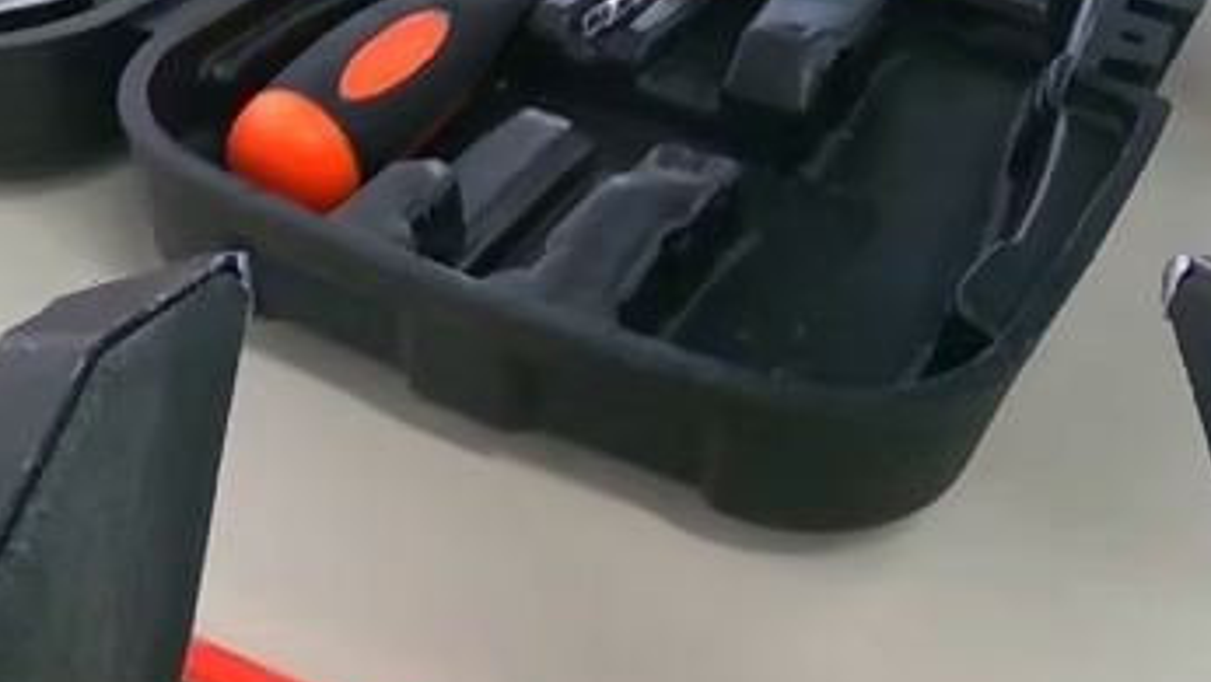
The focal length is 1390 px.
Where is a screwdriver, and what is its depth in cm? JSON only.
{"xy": [372, 89], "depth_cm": 21.5}
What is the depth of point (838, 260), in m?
0.22
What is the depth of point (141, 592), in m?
0.08
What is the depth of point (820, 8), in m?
0.25
